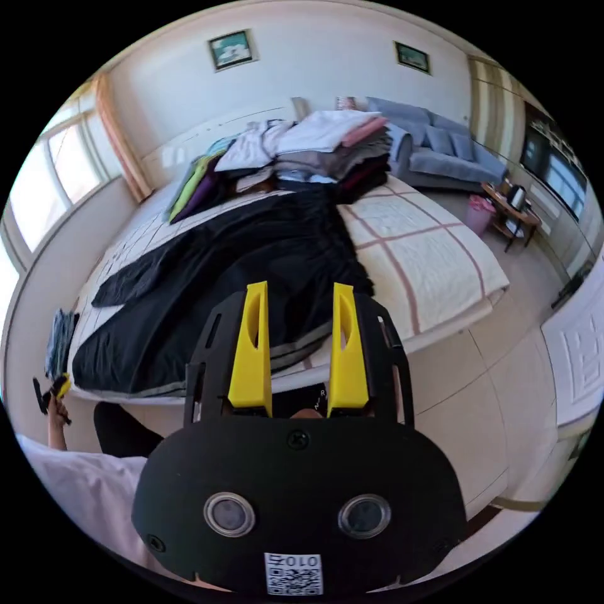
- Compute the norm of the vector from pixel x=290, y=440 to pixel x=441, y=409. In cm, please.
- approx. 95.6 cm
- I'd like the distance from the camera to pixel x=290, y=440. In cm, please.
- approx. 4.5 cm
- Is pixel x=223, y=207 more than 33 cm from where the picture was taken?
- yes
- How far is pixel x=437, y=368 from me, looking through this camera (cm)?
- approx. 68.7 cm
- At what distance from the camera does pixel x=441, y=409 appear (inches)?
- approx. 23.0 in
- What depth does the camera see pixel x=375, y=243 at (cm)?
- approx. 30.4 cm
